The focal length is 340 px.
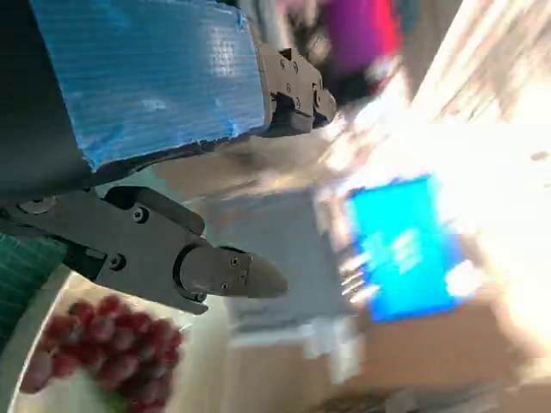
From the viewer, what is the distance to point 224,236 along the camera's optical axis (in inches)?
46.91

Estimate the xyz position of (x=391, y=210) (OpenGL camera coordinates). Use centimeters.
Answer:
(44.1, -0.6, -127.2)

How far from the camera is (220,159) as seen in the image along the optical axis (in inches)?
86.33

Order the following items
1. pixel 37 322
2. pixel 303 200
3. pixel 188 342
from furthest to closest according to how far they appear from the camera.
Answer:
pixel 303 200 > pixel 188 342 > pixel 37 322

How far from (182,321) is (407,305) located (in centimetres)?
114.8

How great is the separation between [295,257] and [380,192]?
43.6 centimetres

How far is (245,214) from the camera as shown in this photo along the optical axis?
1.157 meters

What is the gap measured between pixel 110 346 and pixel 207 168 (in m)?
1.821

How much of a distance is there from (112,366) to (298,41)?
1.703 metres

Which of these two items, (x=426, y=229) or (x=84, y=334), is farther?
(x=426, y=229)

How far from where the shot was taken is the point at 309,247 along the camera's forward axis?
1.071 meters

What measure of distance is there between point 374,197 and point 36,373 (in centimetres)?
119.8

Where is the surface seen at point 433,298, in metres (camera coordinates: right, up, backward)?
(0.616, -0.347, -1.299)

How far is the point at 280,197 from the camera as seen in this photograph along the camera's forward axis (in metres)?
1.119

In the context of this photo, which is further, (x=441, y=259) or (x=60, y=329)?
(x=441, y=259)

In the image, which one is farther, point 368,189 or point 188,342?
point 368,189

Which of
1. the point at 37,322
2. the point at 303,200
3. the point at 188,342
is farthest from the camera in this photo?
the point at 303,200

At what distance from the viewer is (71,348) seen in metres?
0.237

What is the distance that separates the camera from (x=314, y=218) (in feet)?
3.497

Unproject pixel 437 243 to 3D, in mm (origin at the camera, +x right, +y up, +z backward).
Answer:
(622, -134, -1279)

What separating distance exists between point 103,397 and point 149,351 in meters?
0.055

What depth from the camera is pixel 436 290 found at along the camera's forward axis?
4.249 feet

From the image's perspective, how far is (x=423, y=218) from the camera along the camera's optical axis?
1269 millimetres
